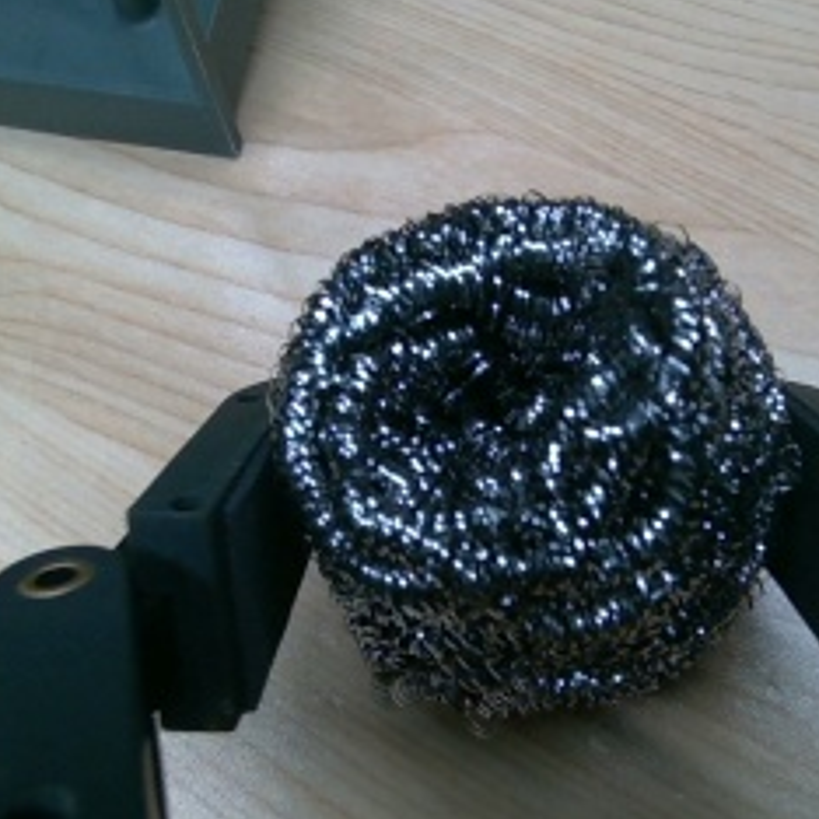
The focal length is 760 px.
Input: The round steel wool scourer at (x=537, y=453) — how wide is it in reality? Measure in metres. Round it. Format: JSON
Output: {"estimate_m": 0.05}
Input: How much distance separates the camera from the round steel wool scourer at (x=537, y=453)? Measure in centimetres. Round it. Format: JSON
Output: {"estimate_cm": 7}
